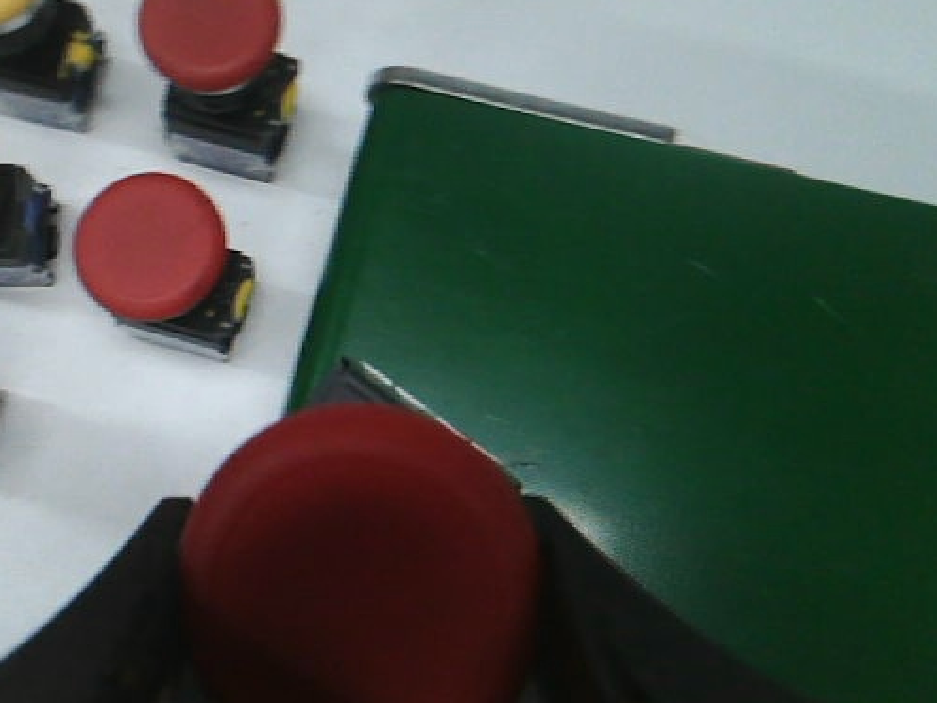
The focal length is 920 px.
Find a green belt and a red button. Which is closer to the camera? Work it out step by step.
Green belt: at (647, 369), depth ≈ 22.9 cm
Red button: at (361, 586), depth ≈ 9.7 cm
Depths: 9.7 < 22.9
Closer to the camera: red button
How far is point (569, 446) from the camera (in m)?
0.226
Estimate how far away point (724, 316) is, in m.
0.232
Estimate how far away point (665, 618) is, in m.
0.090
